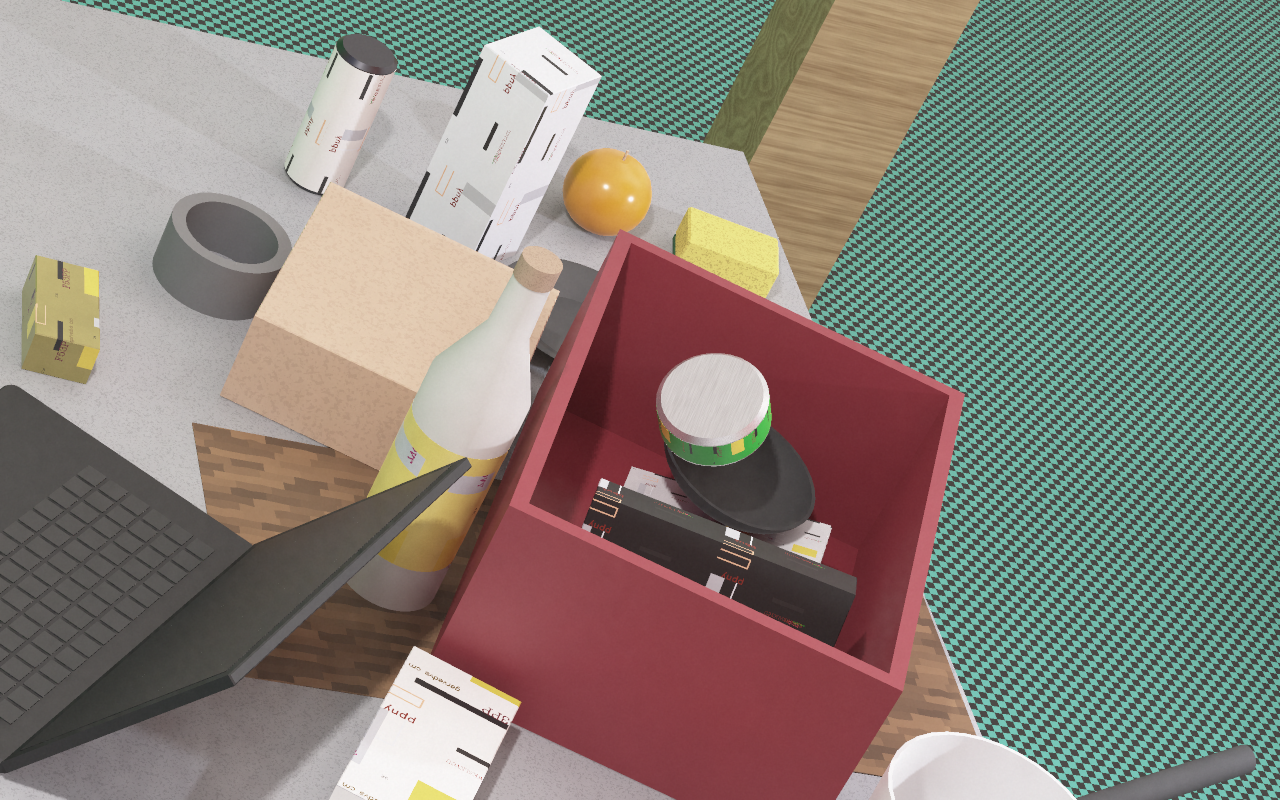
Query: Quick one: depth of the can at (340, 113)?
Result: 9 ft
Query: distance camera the box at (60, 320)
Result: 8 ft
Query: Next, the distance between point (642, 466) and the sponge at (728, 250).
Result: 1 ft
Query: how far point (171, 520) from point (529, 281)
Result: 1 ft
Query: Quick one: depth of the sponge at (728, 250)?
Result: 10 ft
